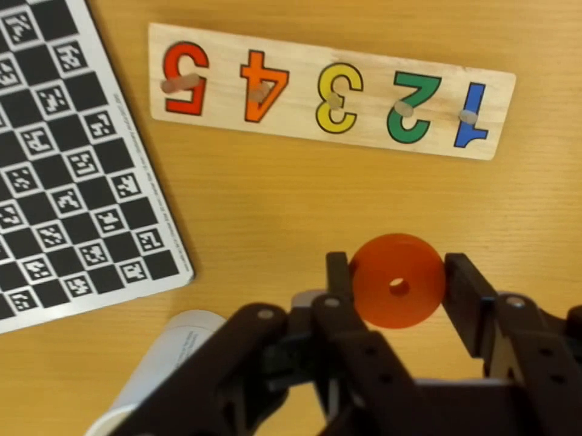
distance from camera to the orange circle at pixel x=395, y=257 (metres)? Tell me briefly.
Estimated at 0.156 metres.
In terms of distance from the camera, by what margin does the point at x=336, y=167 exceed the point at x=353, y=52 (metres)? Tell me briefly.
Around 0.039 metres deeper.
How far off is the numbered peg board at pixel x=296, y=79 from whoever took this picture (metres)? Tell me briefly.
0.262 metres.
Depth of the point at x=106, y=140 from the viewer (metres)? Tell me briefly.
0.283 metres from the camera.
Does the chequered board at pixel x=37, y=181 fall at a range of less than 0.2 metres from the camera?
No.
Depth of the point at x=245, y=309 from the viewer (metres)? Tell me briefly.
0.121 metres or so.
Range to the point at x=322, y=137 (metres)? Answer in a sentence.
It's about 0.274 metres away.
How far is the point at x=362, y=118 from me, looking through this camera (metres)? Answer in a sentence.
The camera is 0.269 metres from the point at x=362, y=118.
